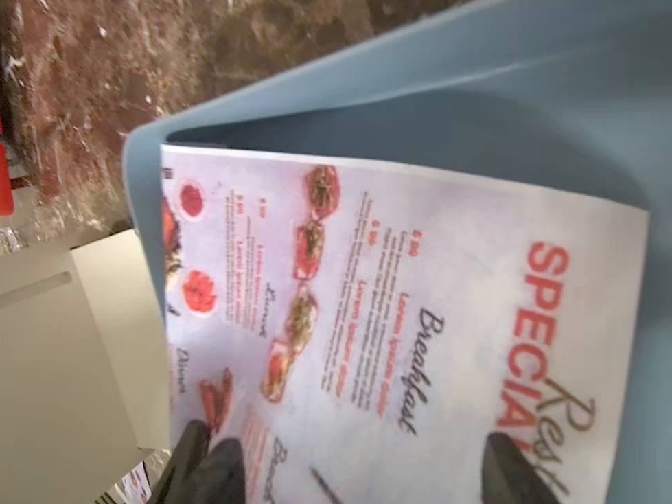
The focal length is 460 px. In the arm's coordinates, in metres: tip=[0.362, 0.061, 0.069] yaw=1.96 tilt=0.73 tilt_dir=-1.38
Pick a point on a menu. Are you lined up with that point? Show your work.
Menu: at (398, 308)
Going straight down, the gripper lands at: (435, 390)
Offset right in the image ~ -0.015 m
Offset up in the image ~ 0.013 m
Image right, in the arm's axes = (cos(yaw), sin(yaw)) = (cos(1.96), sin(1.96)) = (-0.379, 0.925)
Image up, in the arm's axes = (-sin(yaw), cos(yaw)) = (-0.925, -0.379)
Move = offset right * image right + offset up * image up = -0.015 * (-0.379, 0.925) + 0.013 * (-0.925, -0.379) = (-0.006, -0.019) m
New position = tip + move = (0.362, 0.061) + (-0.006, -0.019) = (0.356, 0.042) m
Length of the move = sqrt((-0.006)**2 + (-0.019)**2) = 0.01992 m
Lined up (within 0.02 m)? 0.01992 < 0.02, so yes
